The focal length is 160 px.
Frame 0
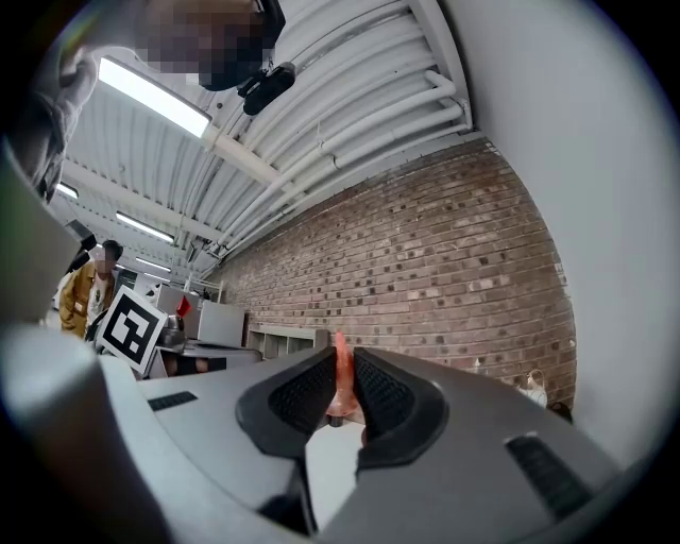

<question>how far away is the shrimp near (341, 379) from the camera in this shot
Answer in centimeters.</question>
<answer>approximately 10.3 cm</answer>
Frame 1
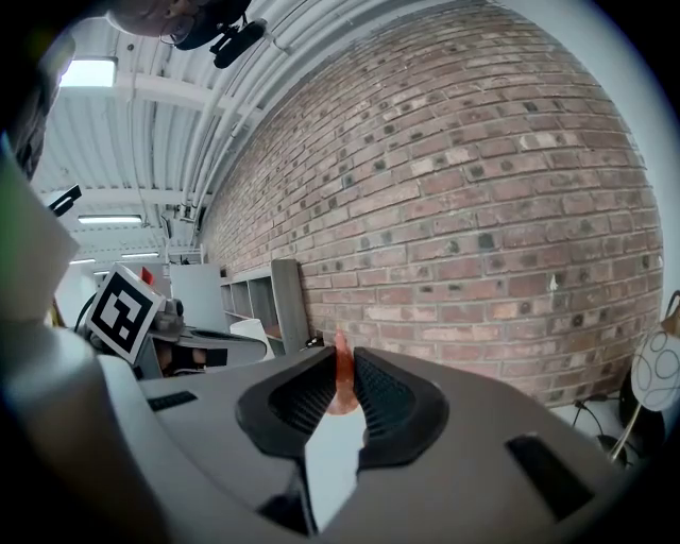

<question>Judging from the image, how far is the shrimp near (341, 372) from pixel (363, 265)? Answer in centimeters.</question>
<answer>approximately 42.6 cm</answer>
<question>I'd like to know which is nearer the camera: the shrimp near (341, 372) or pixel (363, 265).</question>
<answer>the shrimp near (341, 372)</answer>
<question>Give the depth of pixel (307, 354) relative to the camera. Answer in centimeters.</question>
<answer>approximately 9.6 cm</answer>
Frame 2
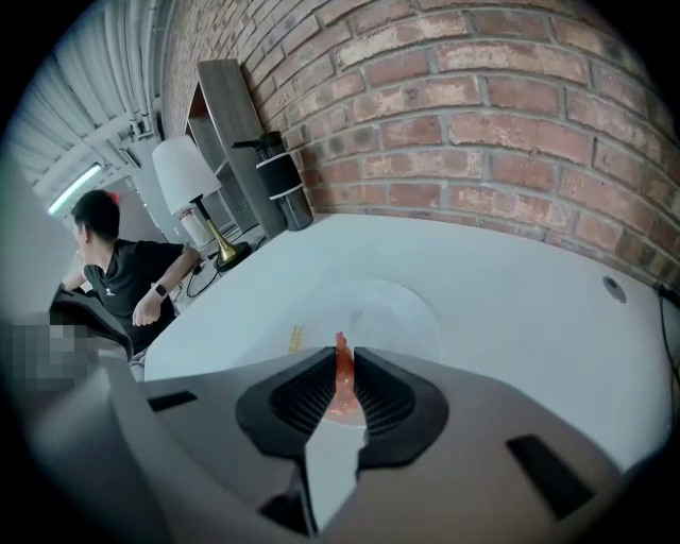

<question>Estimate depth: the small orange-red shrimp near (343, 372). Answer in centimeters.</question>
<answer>approximately 10.3 cm</answer>
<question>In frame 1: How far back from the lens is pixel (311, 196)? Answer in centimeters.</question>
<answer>approximately 62.8 cm</answer>
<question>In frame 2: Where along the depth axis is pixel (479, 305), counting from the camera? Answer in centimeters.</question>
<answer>approximately 14.0 cm</answer>
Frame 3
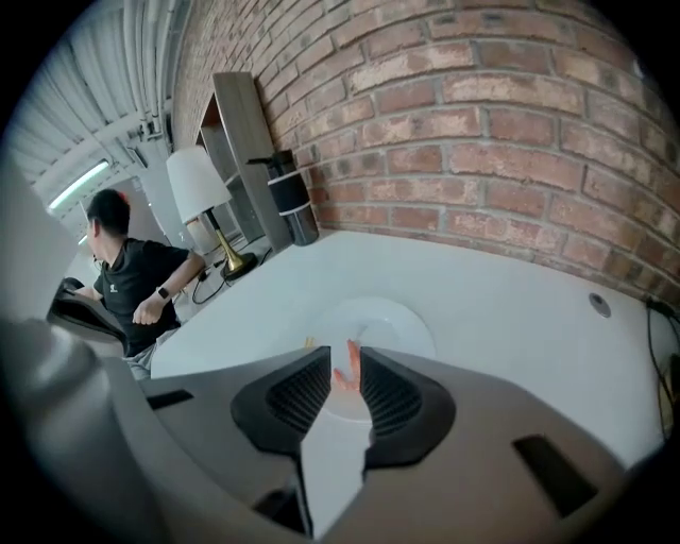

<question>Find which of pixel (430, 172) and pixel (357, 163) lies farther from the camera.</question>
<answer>pixel (357, 163)</answer>
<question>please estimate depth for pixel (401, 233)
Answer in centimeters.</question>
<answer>approximately 35.7 cm</answer>
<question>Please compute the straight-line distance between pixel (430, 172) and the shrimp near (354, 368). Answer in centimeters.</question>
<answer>approximately 32.6 cm</answer>
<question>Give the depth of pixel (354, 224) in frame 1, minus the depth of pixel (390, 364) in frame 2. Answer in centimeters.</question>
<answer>44.4 cm</answer>
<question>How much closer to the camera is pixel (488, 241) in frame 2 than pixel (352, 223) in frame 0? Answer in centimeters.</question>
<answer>101.1 cm</answer>
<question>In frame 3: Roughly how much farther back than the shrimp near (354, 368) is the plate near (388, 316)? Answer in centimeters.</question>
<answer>approximately 4.2 cm</answer>
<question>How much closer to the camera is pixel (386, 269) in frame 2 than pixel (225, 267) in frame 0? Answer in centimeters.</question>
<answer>252.3 cm</answer>
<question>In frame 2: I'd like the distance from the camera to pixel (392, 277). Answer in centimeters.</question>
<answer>approximately 20.5 cm</answer>
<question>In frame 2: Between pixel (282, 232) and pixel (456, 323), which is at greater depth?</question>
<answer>pixel (282, 232)</answer>
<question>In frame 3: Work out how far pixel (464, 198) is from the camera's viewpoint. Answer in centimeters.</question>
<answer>approximately 23.1 cm</answer>
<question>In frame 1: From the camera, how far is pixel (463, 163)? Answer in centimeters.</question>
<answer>approximately 31.2 cm</answer>
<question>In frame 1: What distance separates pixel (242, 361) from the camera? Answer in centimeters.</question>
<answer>approximately 15.3 cm</answer>
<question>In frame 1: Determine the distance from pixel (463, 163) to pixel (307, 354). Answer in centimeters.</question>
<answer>approximately 51.7 cm</answer>
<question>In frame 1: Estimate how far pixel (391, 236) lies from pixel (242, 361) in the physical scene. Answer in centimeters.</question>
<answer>approximately 44.3 cm</answer>
